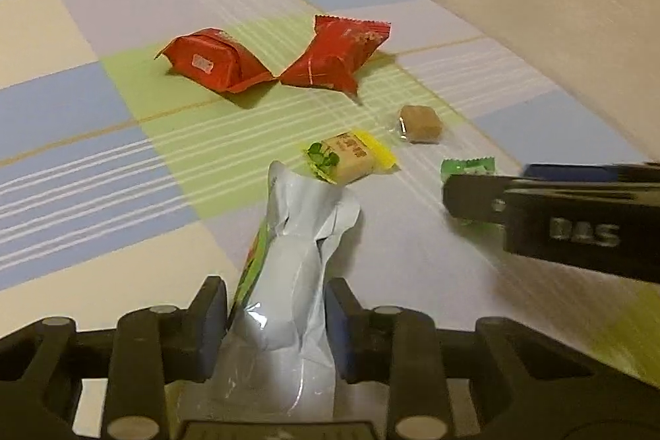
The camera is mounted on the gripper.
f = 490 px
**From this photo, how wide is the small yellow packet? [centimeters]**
2.4

